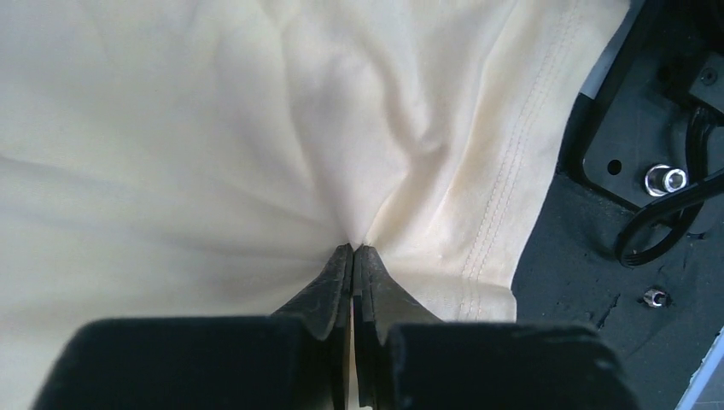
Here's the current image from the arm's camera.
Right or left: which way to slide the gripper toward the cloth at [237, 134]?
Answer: left
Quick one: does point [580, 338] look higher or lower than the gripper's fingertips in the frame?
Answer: lower
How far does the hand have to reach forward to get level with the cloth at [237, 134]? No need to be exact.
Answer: 28 millimetres
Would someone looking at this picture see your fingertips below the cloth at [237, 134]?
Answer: yes
